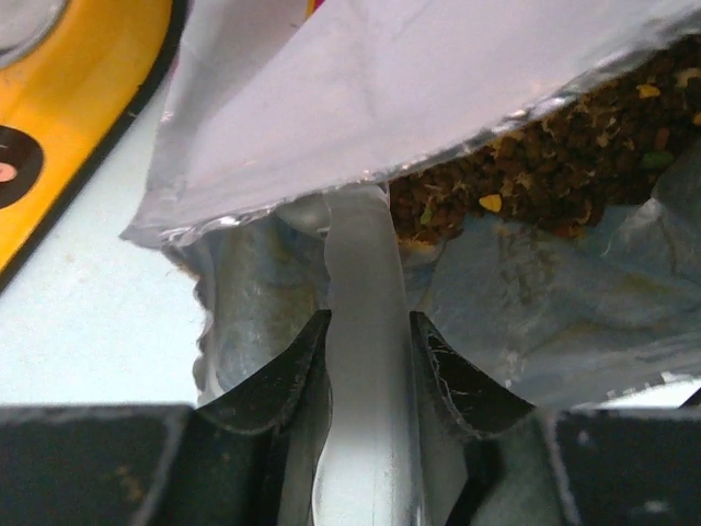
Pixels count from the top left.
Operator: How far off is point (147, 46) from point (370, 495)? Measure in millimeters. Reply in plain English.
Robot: About 266 mm, straight-line.
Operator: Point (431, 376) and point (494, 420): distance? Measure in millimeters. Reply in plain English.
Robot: Somewhere around 26 mm.
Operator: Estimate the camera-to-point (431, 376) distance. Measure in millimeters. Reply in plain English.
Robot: Around 94 mm.
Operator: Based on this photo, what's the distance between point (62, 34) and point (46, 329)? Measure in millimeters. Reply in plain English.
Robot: Around 179 mm, point to point.
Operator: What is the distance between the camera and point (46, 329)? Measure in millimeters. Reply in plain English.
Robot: Estimated at 312 mm.
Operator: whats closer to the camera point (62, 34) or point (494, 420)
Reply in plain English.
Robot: Point (494, 420), it seems.
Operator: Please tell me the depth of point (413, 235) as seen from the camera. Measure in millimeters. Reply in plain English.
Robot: Point (413, 235) sits about 238 mm away.
